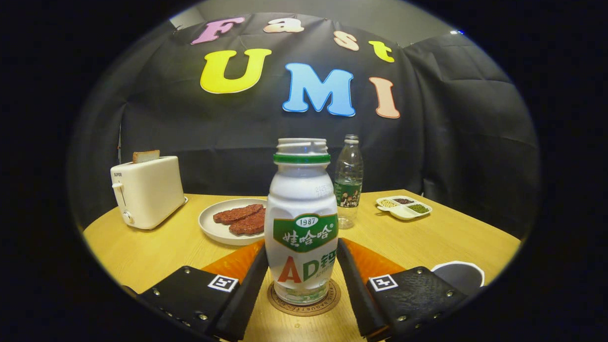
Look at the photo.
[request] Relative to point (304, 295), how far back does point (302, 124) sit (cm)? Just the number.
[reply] 49.1
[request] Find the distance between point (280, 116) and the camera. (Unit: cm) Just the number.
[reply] 56.2
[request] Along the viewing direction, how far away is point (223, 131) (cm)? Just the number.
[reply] 51.8
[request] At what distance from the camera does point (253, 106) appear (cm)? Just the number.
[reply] 53.2
